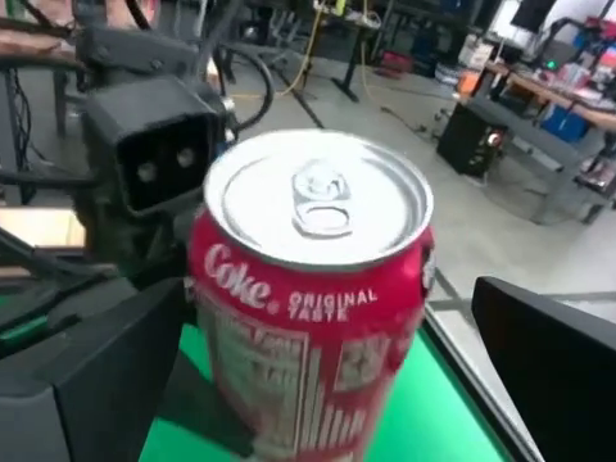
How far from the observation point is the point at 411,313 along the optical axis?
0.11 m

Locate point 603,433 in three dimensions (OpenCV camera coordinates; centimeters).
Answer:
(5.0, 3.4, 7.1)

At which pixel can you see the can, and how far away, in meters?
[308,289], 0.098 meters

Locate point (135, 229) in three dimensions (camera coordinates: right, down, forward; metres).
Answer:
(-0.078, -0.001, 0.187)

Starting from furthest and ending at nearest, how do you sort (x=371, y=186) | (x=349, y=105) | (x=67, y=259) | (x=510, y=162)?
(x=349, y=105), (x=510, y=162), (x=67, y=259), (x=371, y=186)

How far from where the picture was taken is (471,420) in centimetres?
52.9

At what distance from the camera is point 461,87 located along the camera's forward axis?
5.11 m

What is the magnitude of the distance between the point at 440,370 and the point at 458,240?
2.11m

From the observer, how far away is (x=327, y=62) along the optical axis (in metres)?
4.71

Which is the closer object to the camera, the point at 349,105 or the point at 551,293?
the point at 551,293

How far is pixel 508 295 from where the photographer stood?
94 mm

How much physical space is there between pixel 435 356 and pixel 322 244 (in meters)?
0.56

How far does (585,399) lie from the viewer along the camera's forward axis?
7.4 cm

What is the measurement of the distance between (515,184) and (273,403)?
12.312 ft

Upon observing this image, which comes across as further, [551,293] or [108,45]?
[551,293]

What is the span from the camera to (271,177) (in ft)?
0.40

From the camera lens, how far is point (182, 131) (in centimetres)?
16.7

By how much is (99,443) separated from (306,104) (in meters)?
3.95
